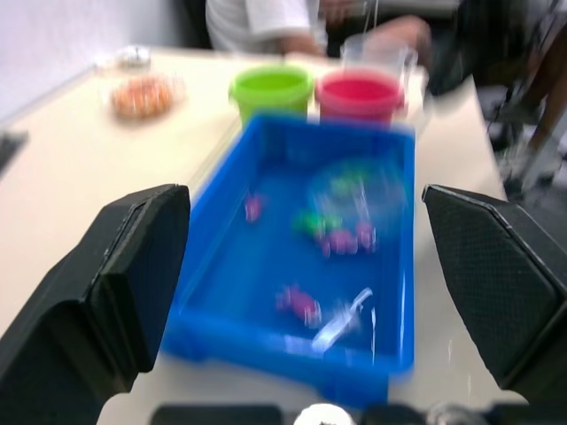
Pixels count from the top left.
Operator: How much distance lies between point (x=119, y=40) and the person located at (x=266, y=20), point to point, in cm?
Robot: approx 35.4 cm
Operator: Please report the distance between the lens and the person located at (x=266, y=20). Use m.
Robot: It's about 0.856 m away.
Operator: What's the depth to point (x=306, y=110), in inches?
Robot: About 19.2 in from the camera.
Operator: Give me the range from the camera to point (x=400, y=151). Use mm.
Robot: I'd say 396 mm.
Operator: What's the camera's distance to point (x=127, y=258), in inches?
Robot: Depth: 2.3 in.
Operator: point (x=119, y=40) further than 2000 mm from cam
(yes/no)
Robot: no
